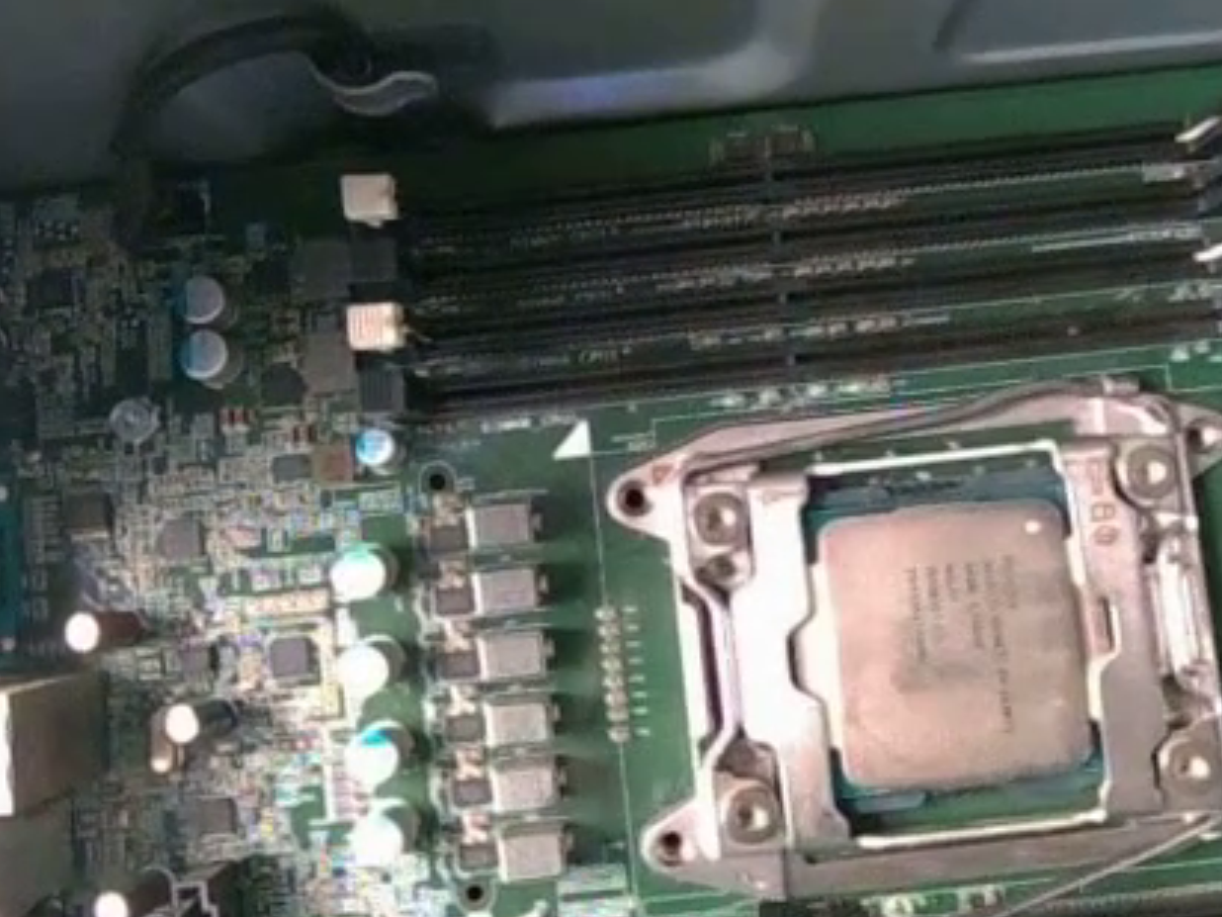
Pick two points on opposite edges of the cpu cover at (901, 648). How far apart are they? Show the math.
True span ≈ 8.4 cm
Opposite edges: (686, 676), (1210, 610)
Span in the image = √((1210 - 686)² + (676 - 610)²) = 528 px
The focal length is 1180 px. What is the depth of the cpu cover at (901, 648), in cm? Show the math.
Depth = focal length × true span / span in the image = 1180 × 8.4 / 528 = 18.8 cm
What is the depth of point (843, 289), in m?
0.20
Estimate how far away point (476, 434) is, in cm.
19.5
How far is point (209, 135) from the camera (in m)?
0.19
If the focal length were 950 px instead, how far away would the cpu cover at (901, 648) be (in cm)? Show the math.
Depth = focal length × true span / span in the image = 950 × 8.4 / 528 = 15.1 cm
